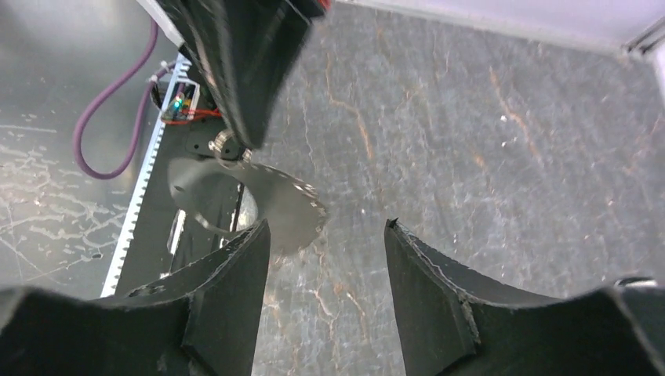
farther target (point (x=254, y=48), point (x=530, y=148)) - point (x=530, y=148)
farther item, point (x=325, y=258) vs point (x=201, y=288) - point (x=325, y=258)
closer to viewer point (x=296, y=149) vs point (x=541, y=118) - point (x=296, y=149)
